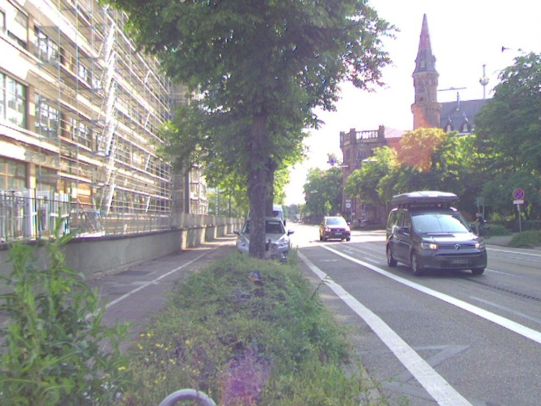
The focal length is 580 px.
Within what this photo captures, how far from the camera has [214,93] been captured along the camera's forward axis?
38.1 ft

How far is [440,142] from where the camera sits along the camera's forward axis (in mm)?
57763

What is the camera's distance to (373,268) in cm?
1784

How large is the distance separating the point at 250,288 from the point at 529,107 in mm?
28591

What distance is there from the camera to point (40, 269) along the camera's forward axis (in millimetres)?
10790

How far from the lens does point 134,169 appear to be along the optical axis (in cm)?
5213

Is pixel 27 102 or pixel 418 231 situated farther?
pixel 27 102

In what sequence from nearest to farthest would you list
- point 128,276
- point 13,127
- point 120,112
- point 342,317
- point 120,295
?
point 342,317, point 120,295, point 128,276, point 13,127, point 120,112

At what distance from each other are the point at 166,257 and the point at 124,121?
1149 inches

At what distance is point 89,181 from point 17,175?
11710 mm

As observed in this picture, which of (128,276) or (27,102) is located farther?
(27,102)

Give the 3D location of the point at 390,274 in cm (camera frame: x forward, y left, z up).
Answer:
(1563, -326, -186)

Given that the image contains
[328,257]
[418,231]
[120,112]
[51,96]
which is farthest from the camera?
[120,112]

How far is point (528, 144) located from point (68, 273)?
84.7 ft

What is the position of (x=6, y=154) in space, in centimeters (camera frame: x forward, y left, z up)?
(3011, 1349, 235)

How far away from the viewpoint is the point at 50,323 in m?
8.17

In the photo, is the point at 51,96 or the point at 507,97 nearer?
the point at 507,97

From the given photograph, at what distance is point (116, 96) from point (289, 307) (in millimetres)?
46755

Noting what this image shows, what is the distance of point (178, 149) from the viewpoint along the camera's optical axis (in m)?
25.5

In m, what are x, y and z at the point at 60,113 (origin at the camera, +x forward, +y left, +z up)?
(35.43, 12.61, 5.19)

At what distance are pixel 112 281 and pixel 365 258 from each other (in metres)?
10.9

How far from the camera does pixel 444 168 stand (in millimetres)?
58003

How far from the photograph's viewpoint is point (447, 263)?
14.2 metres
